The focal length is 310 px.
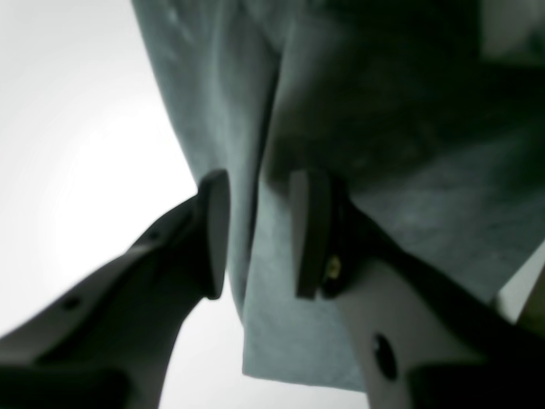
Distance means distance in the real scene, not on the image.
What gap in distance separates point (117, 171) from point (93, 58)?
55 mm

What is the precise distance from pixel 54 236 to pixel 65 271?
0.090 ft

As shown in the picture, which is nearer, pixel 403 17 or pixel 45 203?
pixel 403 17

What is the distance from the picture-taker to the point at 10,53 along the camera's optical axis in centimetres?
14.3

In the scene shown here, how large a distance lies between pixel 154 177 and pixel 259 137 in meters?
0.07

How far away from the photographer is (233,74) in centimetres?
12.5

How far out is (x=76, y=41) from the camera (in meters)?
0.14

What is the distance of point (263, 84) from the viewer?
0.404 feet

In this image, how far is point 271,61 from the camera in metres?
0.12

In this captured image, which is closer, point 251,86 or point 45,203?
point 251,86

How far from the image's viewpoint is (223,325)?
0.21 m

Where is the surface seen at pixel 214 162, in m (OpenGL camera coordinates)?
(-0.027, 0.020, -0.144)

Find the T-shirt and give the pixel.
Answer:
(409,142)

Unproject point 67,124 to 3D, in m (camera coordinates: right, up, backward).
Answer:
(-0.105, 0.041, -0.155)

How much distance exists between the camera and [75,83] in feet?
0.48

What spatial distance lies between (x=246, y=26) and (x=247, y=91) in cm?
2.3

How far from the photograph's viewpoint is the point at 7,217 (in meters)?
0.18

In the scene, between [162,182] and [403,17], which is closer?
[403,17]
